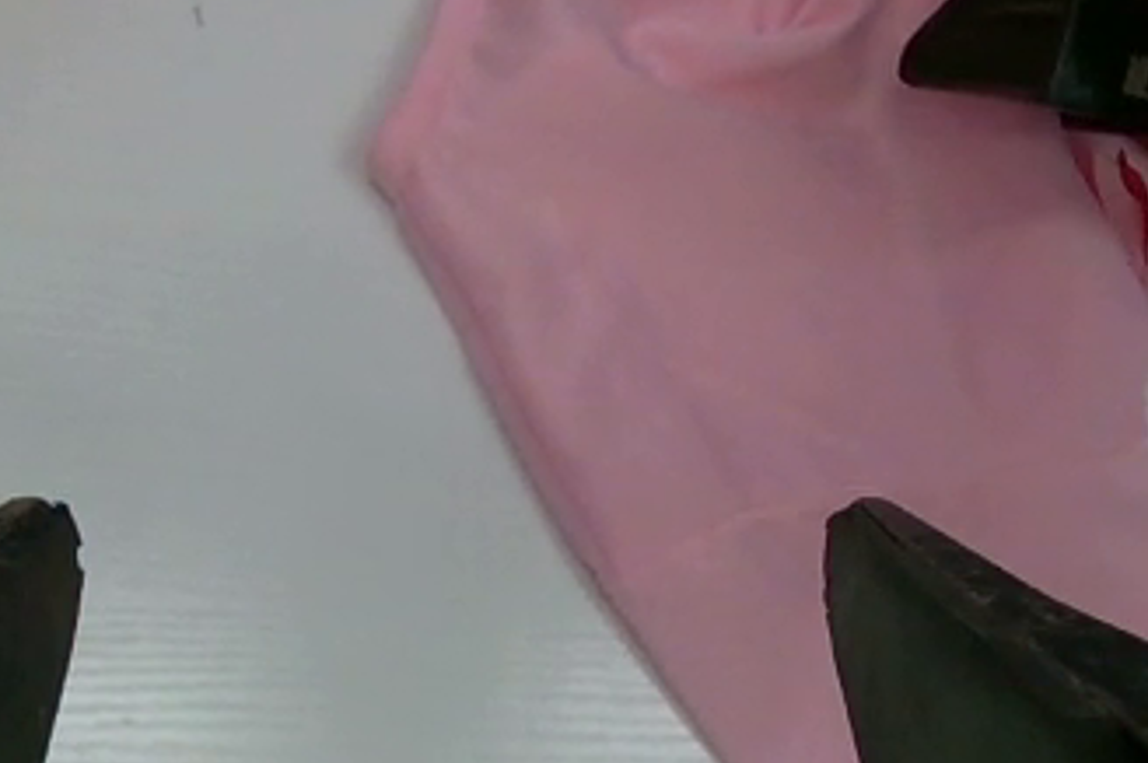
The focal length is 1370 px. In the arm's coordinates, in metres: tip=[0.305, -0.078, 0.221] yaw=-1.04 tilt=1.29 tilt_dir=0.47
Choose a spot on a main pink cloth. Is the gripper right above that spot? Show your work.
Main pink cloth: pixel (764, 281)
Where the gripper would land: (301, 751)
Offset right in the image ≈ 0.128 m
Offset up in the image ≈ 0.137 m
Image right, in the arm's axes = (cos(yaw), sin(yaw)) = (cos(-1.04), sin(-1.04)) = (0.506, -0.862)
Image up, in the arm's axes = (-sin(yaw), cos(yaw)) = (0.862, 0.506)
Move = offset right · image right + offset up · image up = 0.128 · (0.506, -0.862) + 0.137 · (0.862, 0.506) = (0.183, -0.041) m
Target = tip + move = (0.305, -0.078) + (0.183, -0.041) = (0.488, -0.119) m
Length of the move = √(0.183² + (-0.041)²) = 0.188 m
Lined up (within 0.02 m)? 0.188 ≥ 0.02, so no
